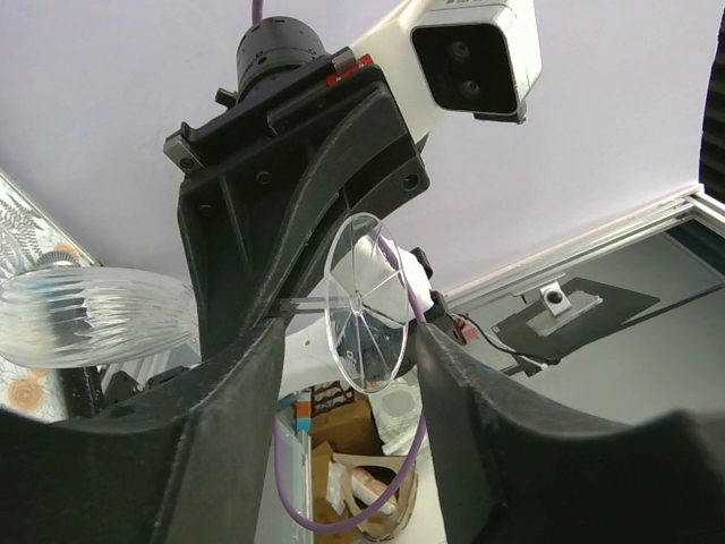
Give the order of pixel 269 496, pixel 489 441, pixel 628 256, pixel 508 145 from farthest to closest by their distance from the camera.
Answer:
pixel 628 256, pixel 269 496, pixel 508 145, pixel 489 441

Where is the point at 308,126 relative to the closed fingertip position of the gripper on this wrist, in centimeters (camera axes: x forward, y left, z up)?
(2.7, 1.7, 7.7)

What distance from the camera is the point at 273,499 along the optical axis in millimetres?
834

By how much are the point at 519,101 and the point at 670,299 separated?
3.454 m

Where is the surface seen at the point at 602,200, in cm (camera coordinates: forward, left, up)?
(75.8, -42.7, 13.1)

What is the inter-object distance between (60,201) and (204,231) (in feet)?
1.985

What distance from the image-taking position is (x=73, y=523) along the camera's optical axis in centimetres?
4.4

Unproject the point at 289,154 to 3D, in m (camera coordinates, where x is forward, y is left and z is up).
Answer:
(0.183, 0.026, 0.050)

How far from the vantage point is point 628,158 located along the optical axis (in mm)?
713

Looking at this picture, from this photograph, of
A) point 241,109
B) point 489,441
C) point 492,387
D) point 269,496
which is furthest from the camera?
point 269,496

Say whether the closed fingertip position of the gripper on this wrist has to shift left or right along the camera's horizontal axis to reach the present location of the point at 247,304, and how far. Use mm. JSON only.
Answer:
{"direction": "left", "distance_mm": 37}

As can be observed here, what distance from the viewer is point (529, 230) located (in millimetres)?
782

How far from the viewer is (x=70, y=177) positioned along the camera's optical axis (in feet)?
2.092

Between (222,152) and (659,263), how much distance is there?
3.747 m

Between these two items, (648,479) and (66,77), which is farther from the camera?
(66,77)

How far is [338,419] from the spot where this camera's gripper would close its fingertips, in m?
2.463

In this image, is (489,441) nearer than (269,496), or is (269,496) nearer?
(489,441)

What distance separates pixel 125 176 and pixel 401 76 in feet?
1.921

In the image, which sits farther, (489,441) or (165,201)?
(165,201)

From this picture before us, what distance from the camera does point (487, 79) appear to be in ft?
0.579

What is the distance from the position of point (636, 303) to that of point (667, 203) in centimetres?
22.3

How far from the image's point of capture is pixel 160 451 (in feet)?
0.180

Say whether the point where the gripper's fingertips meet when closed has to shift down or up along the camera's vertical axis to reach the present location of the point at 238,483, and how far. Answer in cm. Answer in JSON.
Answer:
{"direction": "down", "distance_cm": 2.5}

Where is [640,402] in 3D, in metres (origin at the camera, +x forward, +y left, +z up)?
(2.584, -1.689, -0.745)

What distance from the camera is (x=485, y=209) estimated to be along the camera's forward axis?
74.2cm

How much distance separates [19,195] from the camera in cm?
59.8
